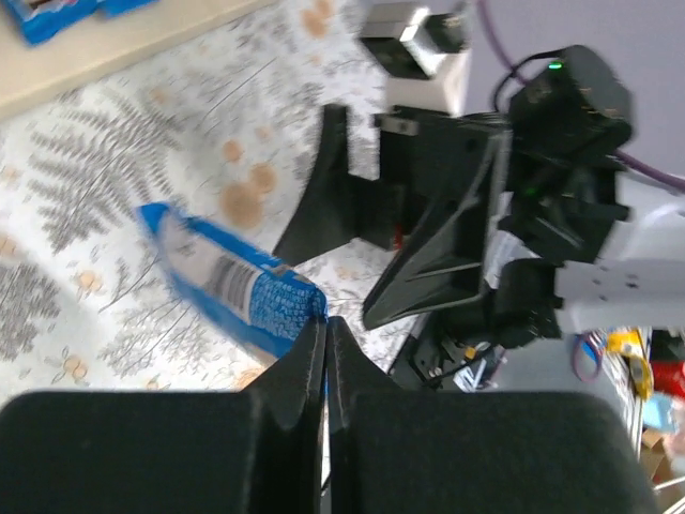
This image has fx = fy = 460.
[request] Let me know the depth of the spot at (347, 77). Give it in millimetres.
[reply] 585 millimetres.
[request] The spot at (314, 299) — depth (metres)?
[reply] I'd say 0.146 metres.
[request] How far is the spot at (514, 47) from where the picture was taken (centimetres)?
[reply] Maybe 65.2 centimetres.
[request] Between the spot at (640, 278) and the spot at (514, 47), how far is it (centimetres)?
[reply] Looks like 38.4 centimetres.
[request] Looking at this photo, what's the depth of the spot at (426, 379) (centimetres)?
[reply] The depth is 53.1 centimetres.
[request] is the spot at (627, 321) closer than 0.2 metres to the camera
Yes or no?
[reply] No.
